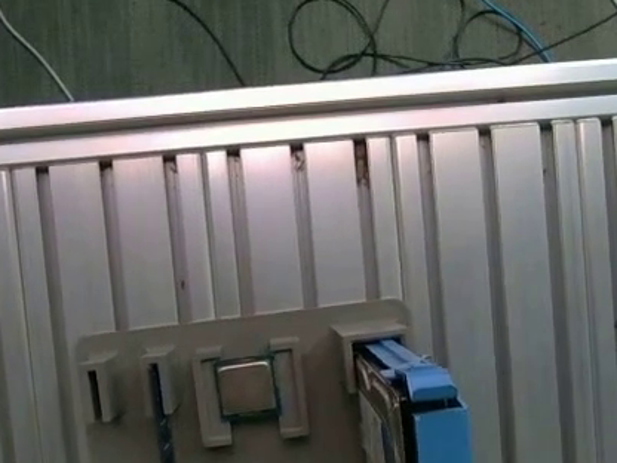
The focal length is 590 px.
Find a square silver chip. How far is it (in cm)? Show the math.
Pixel: (245, 382)
Edges: (219, 391), (274, 385)
Size in the image = sqrt((274 - 219)^2 + (391 - 385)^2) = 55 px
Physical size: about 3.3 cm
Depth = focal length * physical size / size in the image = 590 * 3.3 / 55 = 35.4 cm
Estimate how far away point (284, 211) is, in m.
0.371
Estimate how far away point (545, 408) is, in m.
0.382
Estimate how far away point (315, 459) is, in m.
0.369
